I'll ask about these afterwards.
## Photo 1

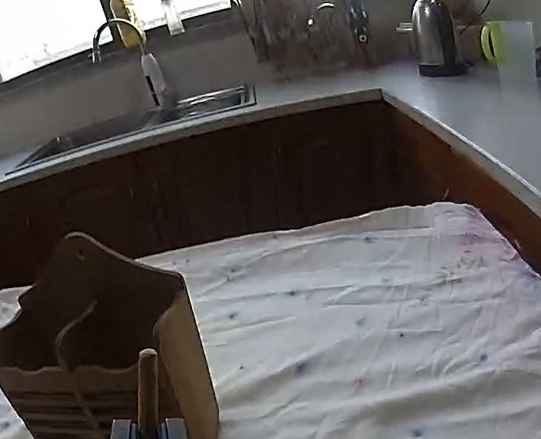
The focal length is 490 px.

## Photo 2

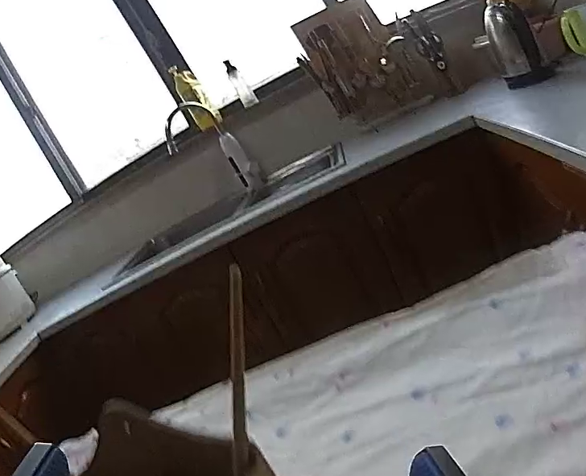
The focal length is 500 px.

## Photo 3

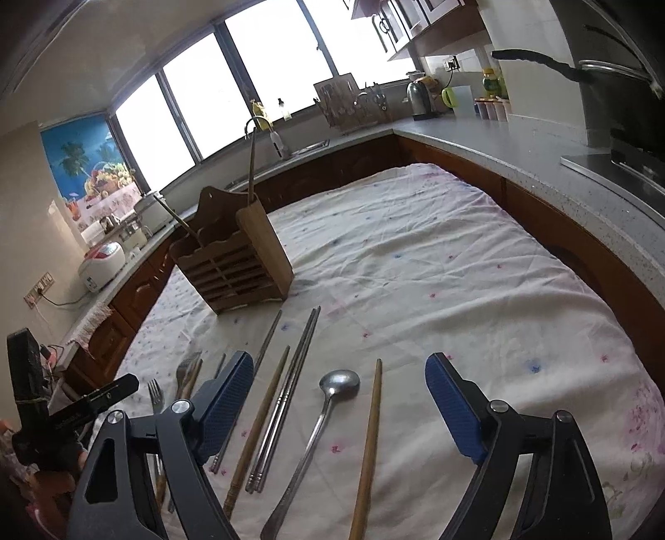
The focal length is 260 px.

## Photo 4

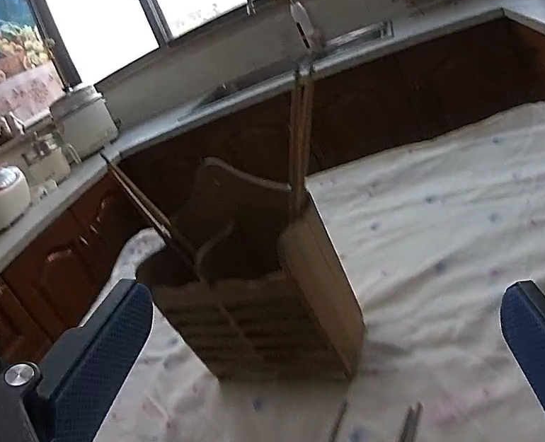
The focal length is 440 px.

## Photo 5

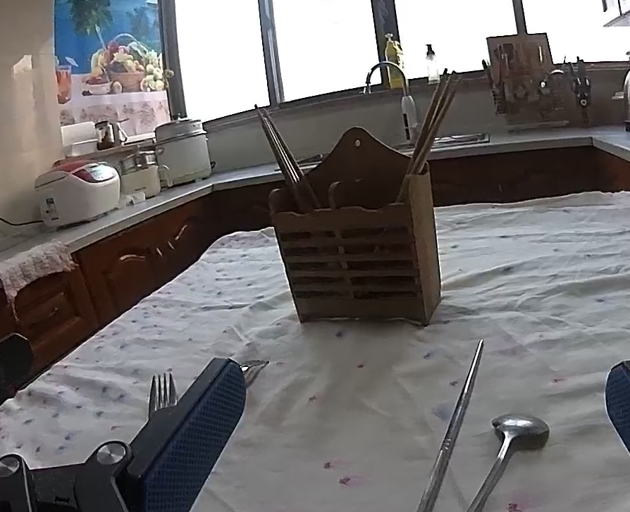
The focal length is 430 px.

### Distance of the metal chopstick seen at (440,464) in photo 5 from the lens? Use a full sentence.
Seen from the camera, the metal chopstick seen at (440,464) in photo 5 lies at a depth of 225 millimetres.

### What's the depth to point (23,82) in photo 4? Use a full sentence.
The picture puts point (23,82) in photo 4 at a depth of 1978 millimetres.

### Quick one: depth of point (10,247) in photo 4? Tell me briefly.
Point (10,247) in photo 4 sits 1091 millimetres from the camera.

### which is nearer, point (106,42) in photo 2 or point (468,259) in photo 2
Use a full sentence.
Between point (468,259) in photo 2 and point (106,42) in photo 2, the nearer to the camera turns out to be point (468,259) in photo 2.

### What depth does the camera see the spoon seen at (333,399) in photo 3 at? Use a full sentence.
The camera's distance to the spoon seen at (333,399) in photo 3 comes out to 211 millimetres.

